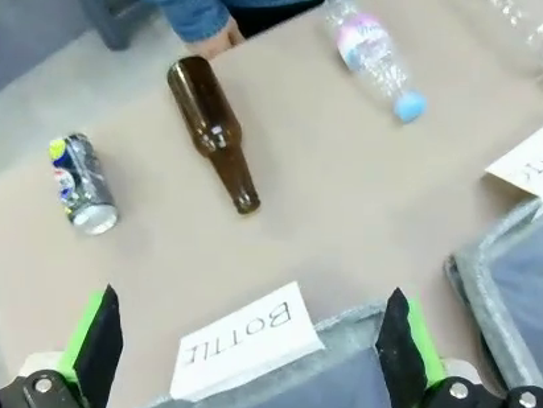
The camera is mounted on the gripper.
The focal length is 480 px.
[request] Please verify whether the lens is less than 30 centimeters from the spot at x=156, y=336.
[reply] no
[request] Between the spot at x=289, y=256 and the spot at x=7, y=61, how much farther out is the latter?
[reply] 135.0 centimeters
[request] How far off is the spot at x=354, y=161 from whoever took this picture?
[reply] 50.7 centimeters
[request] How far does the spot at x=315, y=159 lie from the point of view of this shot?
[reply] 51.4 centimeters
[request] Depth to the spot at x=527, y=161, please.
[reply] 41.9 centimeters
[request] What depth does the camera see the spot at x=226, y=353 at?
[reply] 40.2 centimeters
